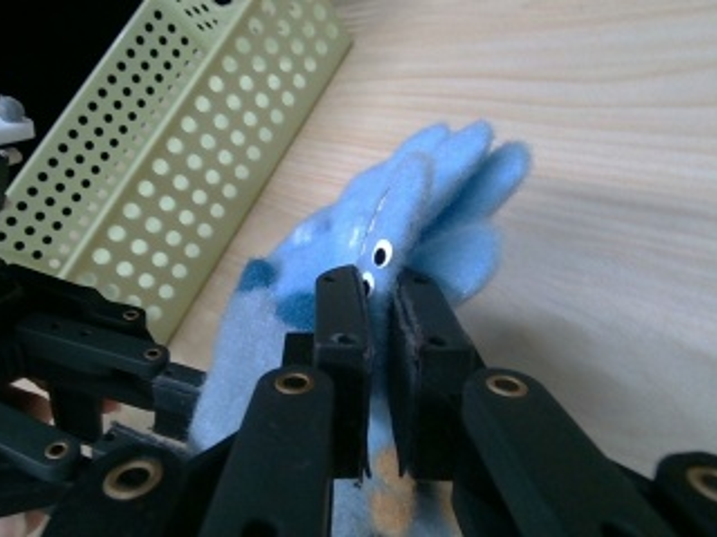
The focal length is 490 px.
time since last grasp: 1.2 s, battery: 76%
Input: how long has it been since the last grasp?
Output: 1.2 s
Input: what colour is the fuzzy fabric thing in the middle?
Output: it's mostly light blue.
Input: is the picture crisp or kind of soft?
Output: kind of soft and a bit grainy
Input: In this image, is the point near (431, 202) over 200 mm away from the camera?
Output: No
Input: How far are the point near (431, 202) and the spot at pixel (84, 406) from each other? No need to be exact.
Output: 142 mm
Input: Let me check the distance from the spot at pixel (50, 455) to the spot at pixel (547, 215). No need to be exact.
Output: 191 mm
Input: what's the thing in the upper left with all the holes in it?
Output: it's a plastic basket with rows of round holes.
